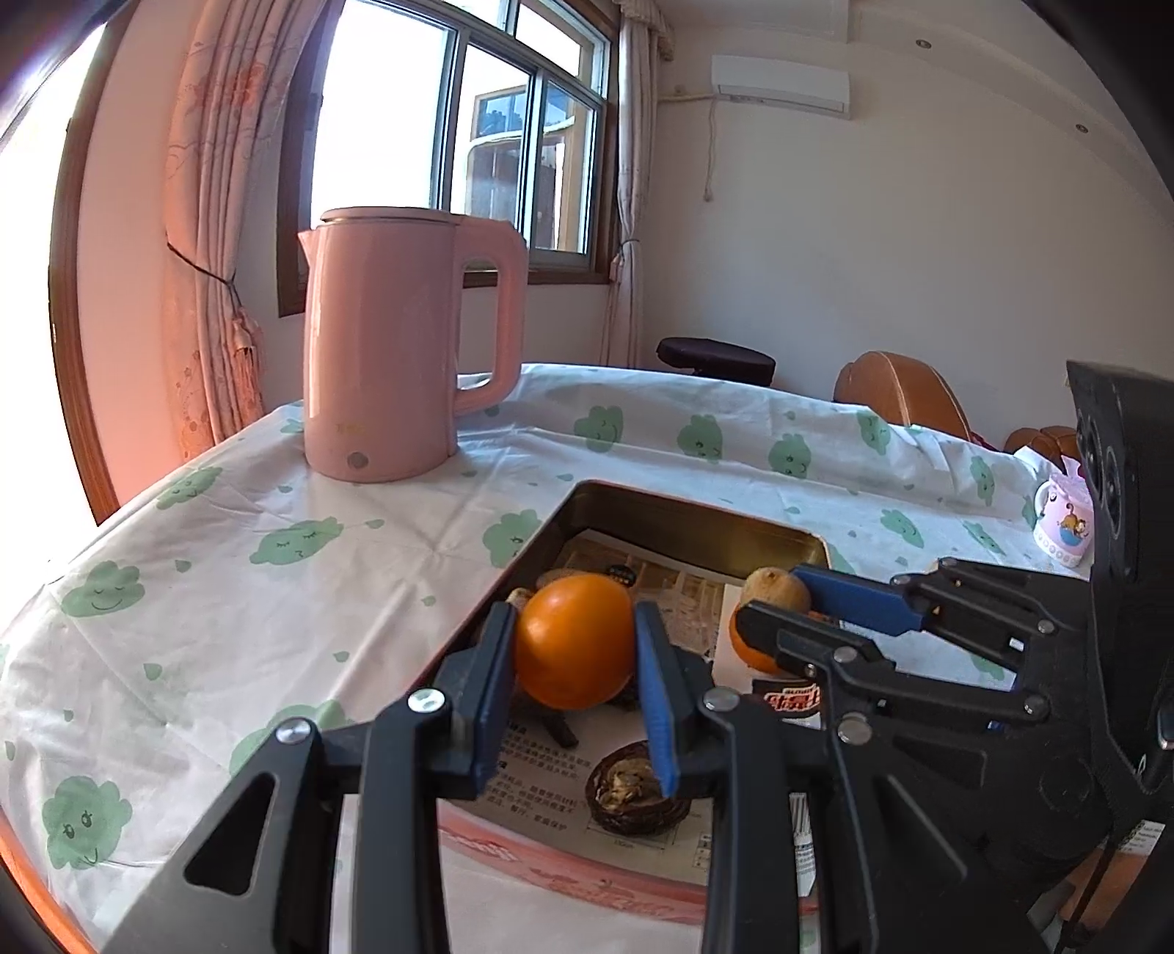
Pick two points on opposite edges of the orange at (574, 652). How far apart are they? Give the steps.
Actual span ≈ 3.5 cm
Opposite edges: (574, 575), (574, 709)
Span in pixels = 709 - 575 = 134 px
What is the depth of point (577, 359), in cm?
214.4
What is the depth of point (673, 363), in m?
2.023
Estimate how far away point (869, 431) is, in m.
0.410
